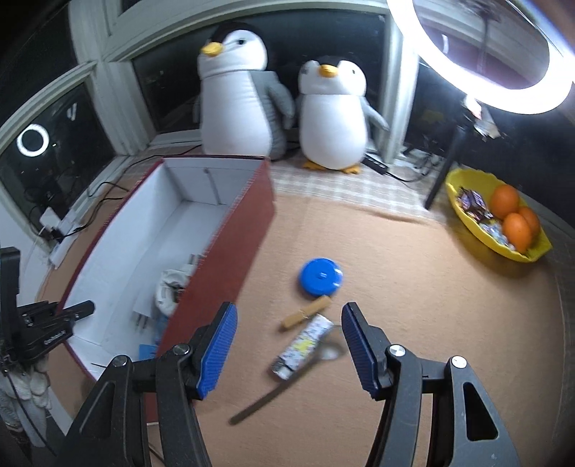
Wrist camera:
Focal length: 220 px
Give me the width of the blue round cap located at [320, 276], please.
Approx. 1.9 in
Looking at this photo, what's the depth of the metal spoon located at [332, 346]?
Approx. 8.8 in
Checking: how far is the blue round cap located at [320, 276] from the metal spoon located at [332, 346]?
Approx. 3.3 in
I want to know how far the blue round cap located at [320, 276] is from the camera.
Approx. 10.3 in
